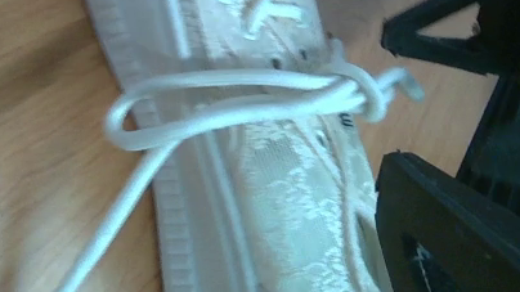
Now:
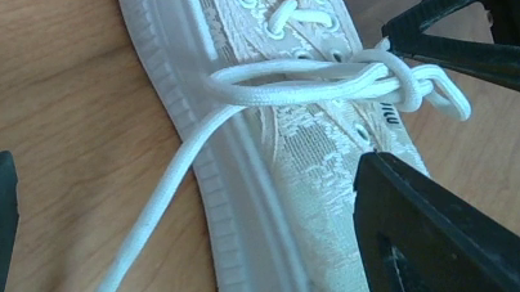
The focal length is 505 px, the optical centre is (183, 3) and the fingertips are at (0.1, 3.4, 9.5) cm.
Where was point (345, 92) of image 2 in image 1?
[316, 108]
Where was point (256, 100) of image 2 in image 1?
[231, 117]
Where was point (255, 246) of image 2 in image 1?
[207, 243]
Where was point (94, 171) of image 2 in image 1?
[46, 160]
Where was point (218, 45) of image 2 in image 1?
[191, 44]
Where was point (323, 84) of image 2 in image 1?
[297, 100]
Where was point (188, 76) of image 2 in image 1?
[156, 72]
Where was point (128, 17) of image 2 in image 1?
out of view
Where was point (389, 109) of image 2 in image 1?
[347, 115]
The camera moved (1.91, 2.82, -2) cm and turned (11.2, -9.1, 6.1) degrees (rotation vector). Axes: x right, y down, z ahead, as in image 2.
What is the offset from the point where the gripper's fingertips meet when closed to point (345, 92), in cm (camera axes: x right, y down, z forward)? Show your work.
In image 1: (316, 108)
Lens distortion: small
With the camera's turn undone = (316, 108) rotated by (-11.2, 9.1, -6.1) degrees = (436, 205)
Shift in y = 205 - 92 = 113 px
Pixels from centre = 205 - 3 = 202 px
Depth = (focal length * move down - pixels from centre * move ahead) / shift = (505 * 2.82 - 202 * (-2)) / 113 = (1424.1 - (-404)) / 113 = 1828.1 / 113 = 16.2 cm
Right of the camera = (x - centre x) * depth / focal length = (345 - 183) * 16.2 / 505 = 5.2 cm
Down from the camera = (y - centre y) * depth / focal length = (92 - 3) * 16.2 / 505 = 2.9 cm
Offset = (right, down, depth) - fingertips = (5.2, 2.9, 16.2) - (0.1, 3.4, 9.5) = (5.1, -0.5, 6.7) cm
Is that point where the fingertips would close? no
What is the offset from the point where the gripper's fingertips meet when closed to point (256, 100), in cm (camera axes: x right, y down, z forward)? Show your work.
In image 1: (231, 117)
Lens distortion: small
With the camera's turn undone = (231, 117) rotated by (-11.2, 9.1, -6.1) degrees = (339, 222)
Shift in y = 222 - 100 = 122 px
Pixels from centre = 222 - 3 = 219 px
Depth = (focal length * move down - pixels from centre * move ahead) / shift = (505 * 2.82 - 219 * (-2)) / 122 = (1424.1 - (-438)) / 122 = 1862.1 / 122 = 15.3 cm
Right of the camera = (x - centre x) * depth / focal length = (256 - 183) * 15.3 / 505 = 2.2 cm
Down from the camera = (y - centre y) * depth / focal length = (100 - 3) * 15.3 / 505 = 2.9 cm
Offset = (right, down, depth) - fingertips = (2.2, 2.9, 15.3) - (0.1, 3.4, 9.5) = (2.1, -0.5, 5.8) cm
Is that point where the fingertips would close? no
